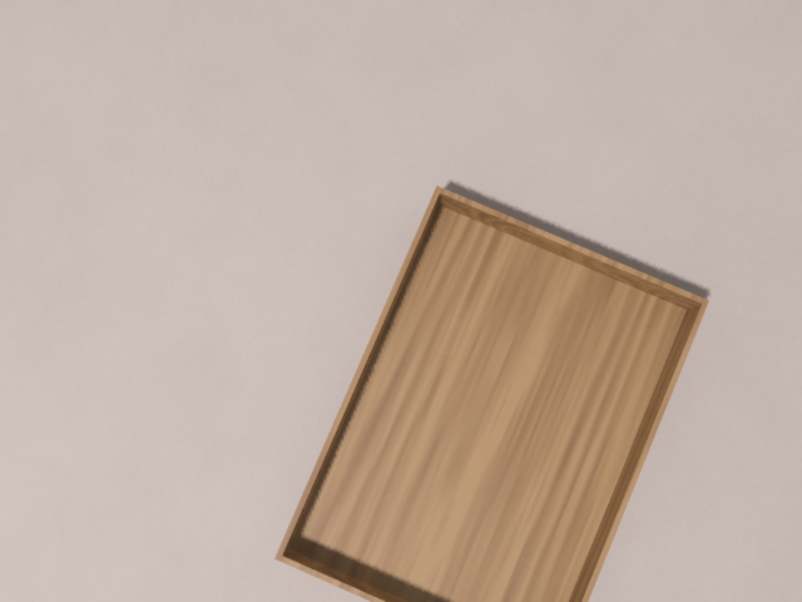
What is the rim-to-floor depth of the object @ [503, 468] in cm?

2 centimeters

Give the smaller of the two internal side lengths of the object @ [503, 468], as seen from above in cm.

11 centimeters

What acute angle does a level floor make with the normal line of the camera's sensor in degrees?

84 degrees

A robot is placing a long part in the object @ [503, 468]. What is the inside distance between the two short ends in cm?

15 centimeters

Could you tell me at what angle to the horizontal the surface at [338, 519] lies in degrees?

0 degrees

